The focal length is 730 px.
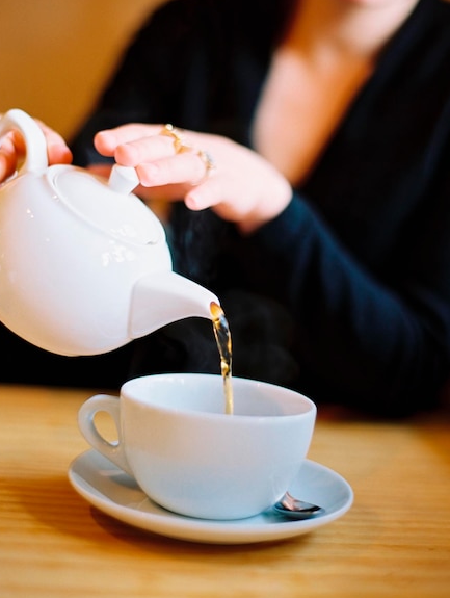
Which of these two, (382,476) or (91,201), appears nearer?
(91,201)

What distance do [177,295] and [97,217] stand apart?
8 centimetres

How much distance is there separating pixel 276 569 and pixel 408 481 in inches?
10.8

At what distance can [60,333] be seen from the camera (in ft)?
1.74

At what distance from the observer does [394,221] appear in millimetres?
1184

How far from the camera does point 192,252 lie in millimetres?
1128

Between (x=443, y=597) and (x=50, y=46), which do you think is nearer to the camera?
(x=443, y=597)

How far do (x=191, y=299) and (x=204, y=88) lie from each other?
0.89 m

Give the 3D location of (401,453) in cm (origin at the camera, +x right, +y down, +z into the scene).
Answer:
(20, 17, 82)

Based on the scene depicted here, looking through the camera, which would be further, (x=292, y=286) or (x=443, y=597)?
(x=292, y=286)

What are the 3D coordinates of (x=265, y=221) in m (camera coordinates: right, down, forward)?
(0.05, -0.09, 0.89)

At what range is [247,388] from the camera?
607mm

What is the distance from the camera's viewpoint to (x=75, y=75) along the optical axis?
5.11 ft

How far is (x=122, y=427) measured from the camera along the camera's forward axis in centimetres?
53

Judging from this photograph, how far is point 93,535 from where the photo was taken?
50 centimetres

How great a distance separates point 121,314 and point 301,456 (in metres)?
0.17

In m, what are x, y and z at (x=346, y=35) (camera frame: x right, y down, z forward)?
(0.21, -0.45, 1.26)

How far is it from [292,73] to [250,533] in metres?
1.02

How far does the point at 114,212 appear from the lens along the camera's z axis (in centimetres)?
52

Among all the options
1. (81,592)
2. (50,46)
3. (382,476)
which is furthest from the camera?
(50,46)

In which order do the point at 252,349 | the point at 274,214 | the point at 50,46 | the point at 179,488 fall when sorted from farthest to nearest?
the point at 50,46 > the point at 252,349 > the point at 274,214 > the point at 179,488

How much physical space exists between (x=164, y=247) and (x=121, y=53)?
44.1 inches

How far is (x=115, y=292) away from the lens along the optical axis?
1.70 ft
